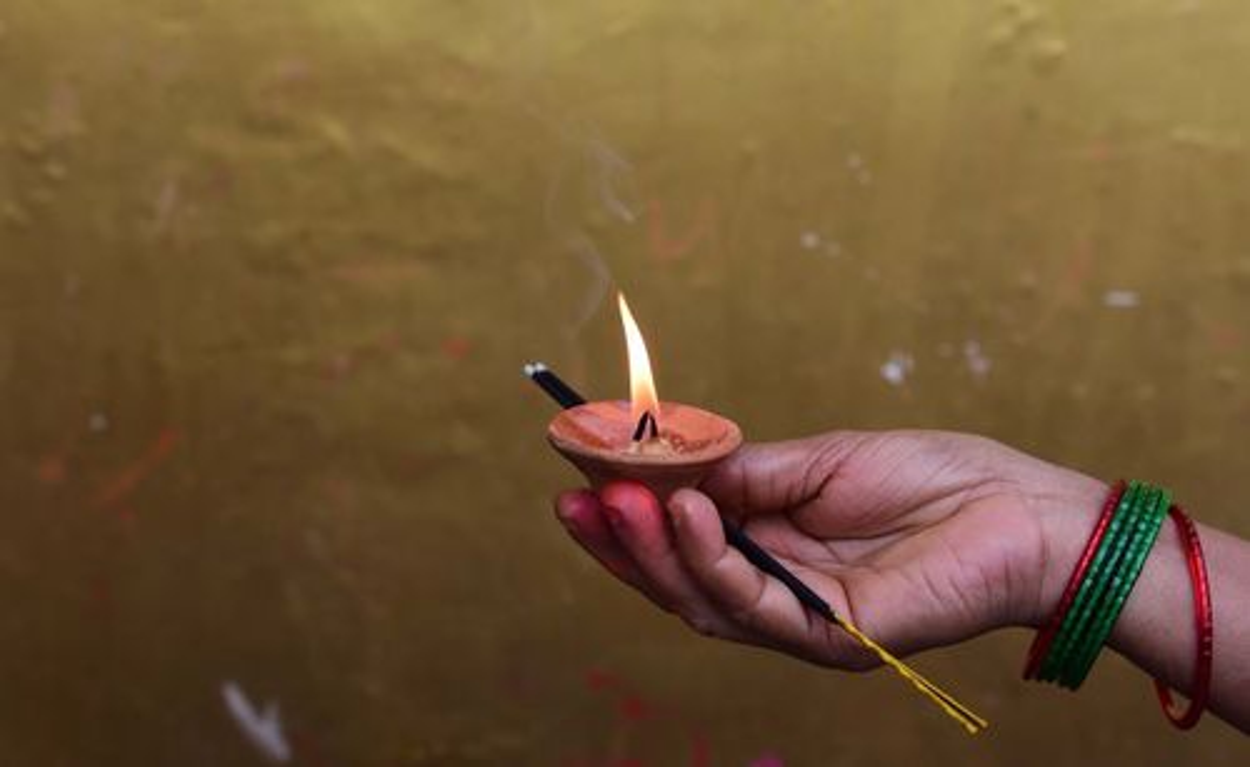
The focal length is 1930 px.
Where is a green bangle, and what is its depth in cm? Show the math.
Location: (1091, 585)
Opposite edges: (1048, 680), (1138, 483)
Apparent size = sqrt((1138 - 1048)^2 + (680 - 483)^2) = 217 px
Actual size ≈ 6.3 cm
Distance = focal length * actual size / apparent size = 1930 * 6.3 / 217 = 56.0 cm
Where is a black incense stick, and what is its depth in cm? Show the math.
Location: (771, 563)
Opposite edges: (531, 363), (981, 728)
Apparent size = sqrt((981 - 531)^2 + (728 - 363)^2) = 579 px
Actual size ≈ 16.0 cm
Distance = focal length * actual size / apparent size = 1930 * 16.0 / 579 = 53.3 cm
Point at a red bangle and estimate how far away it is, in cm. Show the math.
Location: (1201, 625)
Opposite edges: (1183, 510), (1188, 728)
Apparent size = sqrt((1188 - 1183)^2 + (728 - 510)^2) = 218 px
Actual size ≈ 6.3 cm
Distance = focal length * actual size / apparent size = 1930 * 6.3 / 218 = 55.8 cm
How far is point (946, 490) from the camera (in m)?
0.592
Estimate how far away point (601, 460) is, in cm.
49.9
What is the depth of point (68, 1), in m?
0.741
